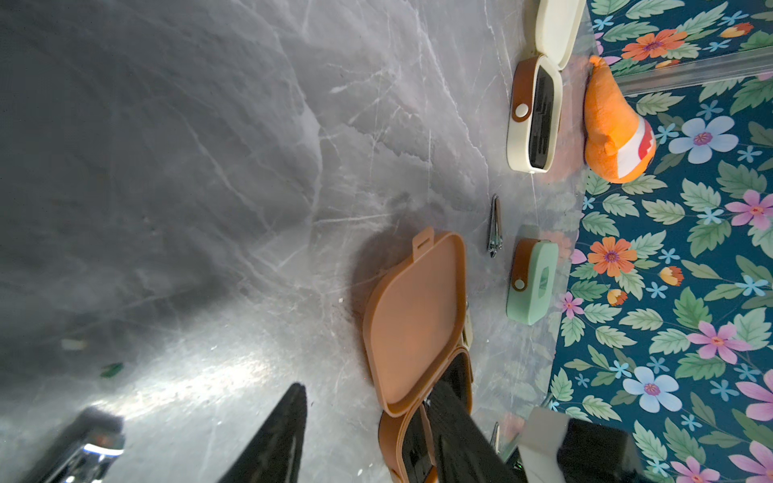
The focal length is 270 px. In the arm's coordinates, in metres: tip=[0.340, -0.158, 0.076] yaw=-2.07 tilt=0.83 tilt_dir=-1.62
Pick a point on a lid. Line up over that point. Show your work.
Lid: at (414, 312)
Where the gripper would land: (290, 335)
Gap right in the image ≈ 0.084 m
Gap up in the image ≈ -0.009 m (as if seen from straight overhead; perspective puts the point's pixel above the landing spot)
Image right, in the arm's axes = (cos(yaw), sin(yaw)) = (cos(-2.07), sin(-2.07)) = (-0.479, -0.878)
Image up, in the arm's axes = (-sin(yaw), cos(yaw)) = (0.878, -0.479)
Move = gap right · image right + gap up · image up = 0.084 · (-0.479, -0.878) + (-0.009) · (0.878, -0.479) = (-0.048, -0.069) m
New position = tip + move = (0.340, -0.158) + (-0.048, -0.069) = (0.292, -0.227) m
Length of the move = √((-0.048)² + (-0.069)²) = 0.084 m
Lined up already (within 0.02 m)? 0.084 ≥ 0.02, so no
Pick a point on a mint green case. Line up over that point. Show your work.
Mint green case: at (530, 302)
Where the gripper would land: (290, 335)
Gap right in the image ≈ 0.315 m
Gap up in the image ≈ -0.057 m (as if seen from straight overhead; perspective puts the point's pixel above the landing spot)
Image right, in the arm's axes = (cos(yaw), sin(yaw)) = (cos(-2.07), sin(-2.07)) = (-0.479, -0.878)
Image up, in the arm's axes = (-sin(yaw), cos(yaw)) = (0.878, -0.479)
Move = gap right · image right + gap up · image up = 0.315 · (-0.479, -0.878) + (-0.057) · (0.878, -0.479) = (-0.201, -0.249) m
New position = tip + move = (0.340, -0.158) + (-0.201, -0.249) = (0.139, -0.407) m
Length of the move = √((-0.201)² + (-0.249)²) = 0.320 m
Lined up already (within 0.02 m)? 0.320 ≥ 0.02, so no
